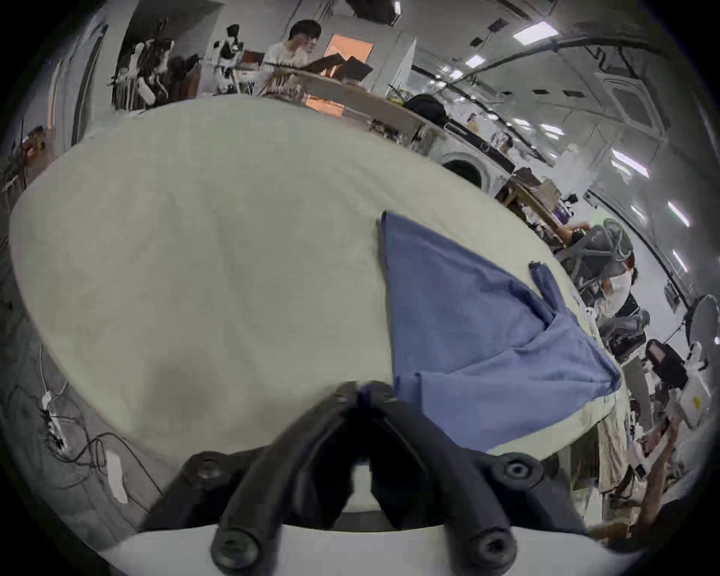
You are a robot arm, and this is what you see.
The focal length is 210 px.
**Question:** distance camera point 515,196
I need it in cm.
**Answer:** 122 centimetres

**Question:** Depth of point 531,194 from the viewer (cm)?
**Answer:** 112 centimetres

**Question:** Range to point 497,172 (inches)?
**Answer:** 44 inches

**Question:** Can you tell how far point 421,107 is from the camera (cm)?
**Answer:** 87 centimetres

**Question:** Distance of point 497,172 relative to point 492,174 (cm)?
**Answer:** 4 centimetres

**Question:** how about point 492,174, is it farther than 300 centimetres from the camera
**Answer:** no

